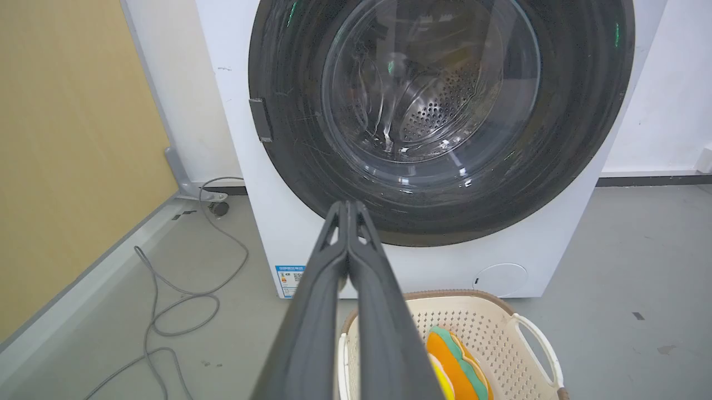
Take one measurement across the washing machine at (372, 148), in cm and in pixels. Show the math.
Real size ≈ 60.6 cm
Edges: (235, 148), (609, 148)
Size in pixels = 609 − 235 = 374 px
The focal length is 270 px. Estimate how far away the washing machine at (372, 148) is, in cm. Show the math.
Distance = focal length × real size ÷ size in pixels = 270 × 60.6 ÷ 374 = 43.7 cm
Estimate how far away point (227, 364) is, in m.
0.568
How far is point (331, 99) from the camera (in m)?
0.426
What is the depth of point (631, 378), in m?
0.474
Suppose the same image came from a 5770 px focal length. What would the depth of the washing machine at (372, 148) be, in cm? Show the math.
Distance = focal length × real size ÷ size in pixels = 5770 × 60.6 ÷ 374 = 934.9 cm
